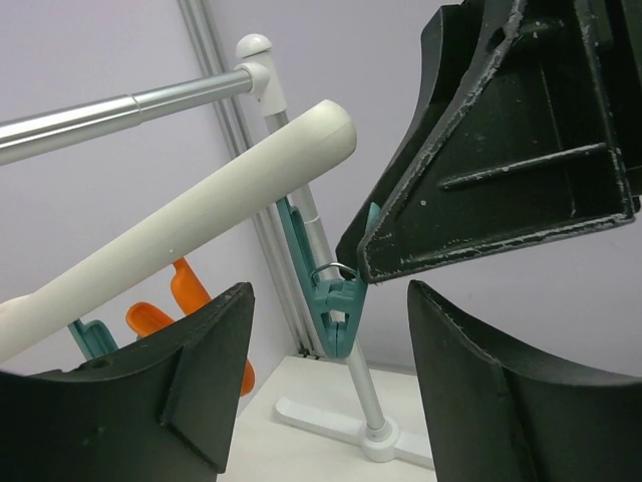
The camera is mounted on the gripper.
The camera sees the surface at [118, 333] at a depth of 499 millimeters.
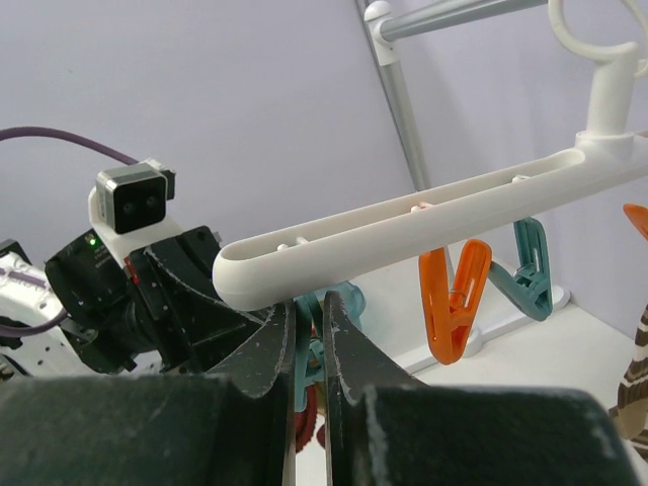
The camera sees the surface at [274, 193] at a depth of 910 millimeters.
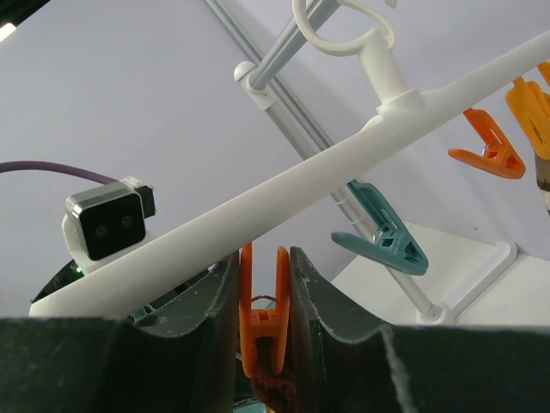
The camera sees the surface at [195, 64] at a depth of 810 millimeters.
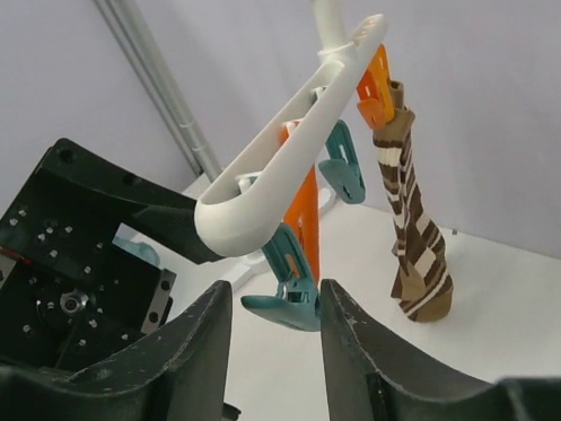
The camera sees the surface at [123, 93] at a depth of 952 millimeters.
